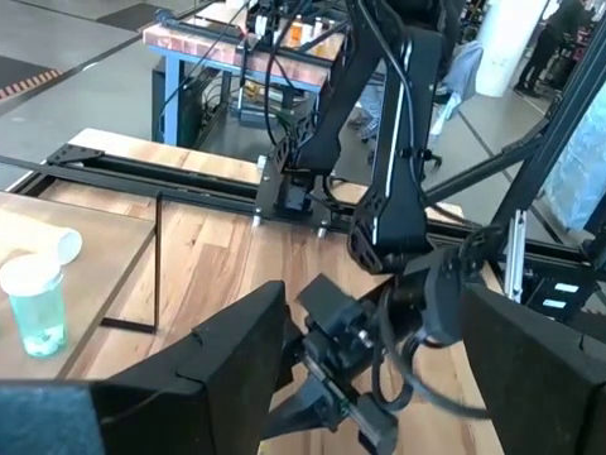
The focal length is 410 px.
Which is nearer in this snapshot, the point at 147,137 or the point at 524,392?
the point at 524,392

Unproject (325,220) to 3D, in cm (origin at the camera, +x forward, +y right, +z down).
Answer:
(67.0, 3.8, -1.1)

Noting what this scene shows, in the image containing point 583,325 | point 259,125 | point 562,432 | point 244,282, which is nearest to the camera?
point 562,432

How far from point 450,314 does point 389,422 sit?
0.102 m

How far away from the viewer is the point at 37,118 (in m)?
2.550

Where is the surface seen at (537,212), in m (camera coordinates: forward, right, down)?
(3.091, 1.874, -0.117)

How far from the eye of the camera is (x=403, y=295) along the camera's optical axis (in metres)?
0.344

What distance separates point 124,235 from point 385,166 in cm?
23.6

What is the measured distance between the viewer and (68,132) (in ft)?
8.179

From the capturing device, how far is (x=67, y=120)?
102.12 inches

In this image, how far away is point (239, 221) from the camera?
66.3 centimetres

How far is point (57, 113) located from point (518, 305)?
3088mm

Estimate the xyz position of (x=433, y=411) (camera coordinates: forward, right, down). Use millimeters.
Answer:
(439, 146, 204)

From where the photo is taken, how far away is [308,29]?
1782 mm

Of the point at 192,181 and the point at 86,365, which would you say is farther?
the point at 192,181

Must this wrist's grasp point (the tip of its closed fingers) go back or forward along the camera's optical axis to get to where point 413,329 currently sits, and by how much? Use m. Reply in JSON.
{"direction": "forward", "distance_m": 0.224}

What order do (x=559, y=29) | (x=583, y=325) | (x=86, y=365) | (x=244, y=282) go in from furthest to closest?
(x=559, y=29), (x=583, y=325), (x=244, y=282), (x=86, y=365)

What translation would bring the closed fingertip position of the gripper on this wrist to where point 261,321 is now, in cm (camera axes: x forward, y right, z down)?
(-2.5, -2.9, -0.1)

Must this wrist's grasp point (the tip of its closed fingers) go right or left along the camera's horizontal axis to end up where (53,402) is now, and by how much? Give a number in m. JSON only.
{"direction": "left", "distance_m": 0.042}

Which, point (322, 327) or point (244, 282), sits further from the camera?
point (244, 282)

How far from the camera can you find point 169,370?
63 mm

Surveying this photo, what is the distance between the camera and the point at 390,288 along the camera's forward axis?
0.362 metres

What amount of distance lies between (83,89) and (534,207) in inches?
137.54

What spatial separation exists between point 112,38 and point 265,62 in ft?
10.745

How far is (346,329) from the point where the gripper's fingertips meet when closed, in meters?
0.261

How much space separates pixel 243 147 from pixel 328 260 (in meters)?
1.852

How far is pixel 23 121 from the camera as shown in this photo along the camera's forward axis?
2.489 metres
